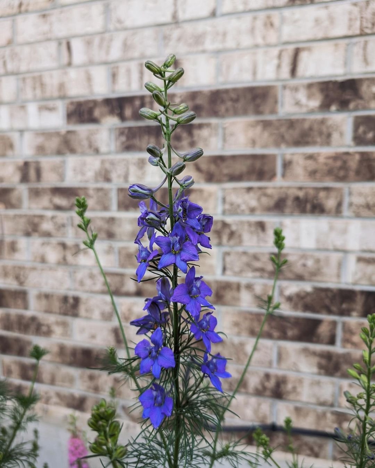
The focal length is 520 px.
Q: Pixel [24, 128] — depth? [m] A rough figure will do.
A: 1.08 m
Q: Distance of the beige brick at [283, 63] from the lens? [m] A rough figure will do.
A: 0.91 m
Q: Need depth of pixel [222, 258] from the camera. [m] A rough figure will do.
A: 0.98 m
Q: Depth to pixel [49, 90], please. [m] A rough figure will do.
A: 1.05 m
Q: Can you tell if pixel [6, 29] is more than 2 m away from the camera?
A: no
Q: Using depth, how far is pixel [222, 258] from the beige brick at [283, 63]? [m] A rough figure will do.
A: 0.36 m
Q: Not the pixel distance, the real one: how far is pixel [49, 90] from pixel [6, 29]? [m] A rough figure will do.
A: 0.16 m
